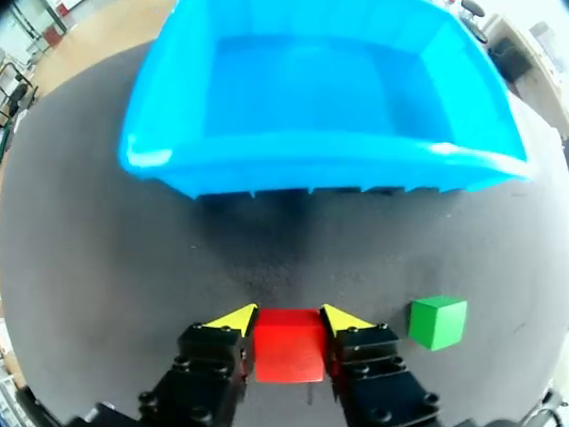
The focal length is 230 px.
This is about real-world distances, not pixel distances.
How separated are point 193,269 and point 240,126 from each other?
0.096m

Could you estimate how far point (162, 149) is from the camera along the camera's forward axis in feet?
0.206

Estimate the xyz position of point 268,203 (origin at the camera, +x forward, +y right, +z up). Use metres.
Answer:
(0.135, -0.010, 0.006)

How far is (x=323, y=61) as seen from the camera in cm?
15.0

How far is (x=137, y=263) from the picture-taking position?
0.408 feet

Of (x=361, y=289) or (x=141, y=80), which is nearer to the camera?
(x=141, y=80)

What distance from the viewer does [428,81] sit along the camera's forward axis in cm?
15.6

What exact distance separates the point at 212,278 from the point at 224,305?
18 millimetres

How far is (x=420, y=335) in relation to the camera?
0.113 m

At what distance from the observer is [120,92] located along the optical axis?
148 mm

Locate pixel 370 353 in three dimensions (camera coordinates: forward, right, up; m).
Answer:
(0.065, 0.031, -0.050)

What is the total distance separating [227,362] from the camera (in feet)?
0.211

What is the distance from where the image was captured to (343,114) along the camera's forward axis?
14.3 centimetres

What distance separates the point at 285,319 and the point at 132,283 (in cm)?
10.6

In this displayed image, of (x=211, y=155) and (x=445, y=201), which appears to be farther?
(x=445, y=201)

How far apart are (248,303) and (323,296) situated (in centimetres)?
4.6

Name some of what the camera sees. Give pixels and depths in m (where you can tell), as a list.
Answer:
- red cube [287,344]: 0.090 m
- blue box [312,165]
- green cube [436,321]: 0.100 m

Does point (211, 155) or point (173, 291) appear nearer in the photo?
point (211, 155)
